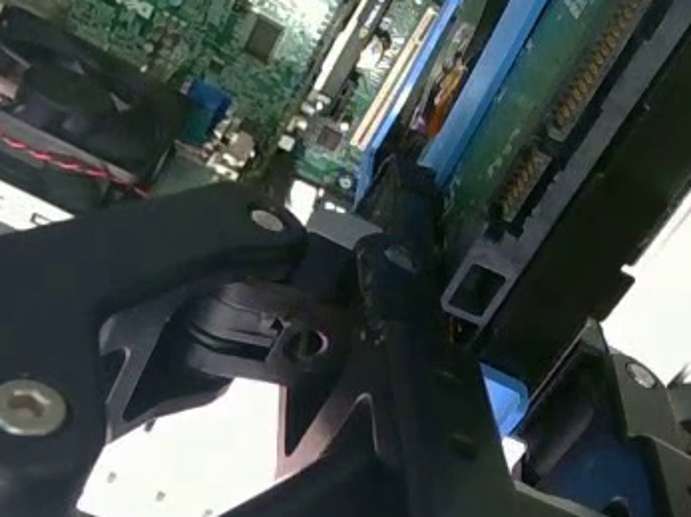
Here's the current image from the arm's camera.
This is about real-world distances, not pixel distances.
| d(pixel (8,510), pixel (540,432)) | 8 cm |
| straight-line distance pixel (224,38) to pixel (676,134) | 36 cm |
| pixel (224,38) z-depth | 43 cm |
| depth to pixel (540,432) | 12 cm |
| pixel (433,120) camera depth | 16 cm |
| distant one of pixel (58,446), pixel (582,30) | pixel (582,30) |
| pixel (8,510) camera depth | 7 cm |
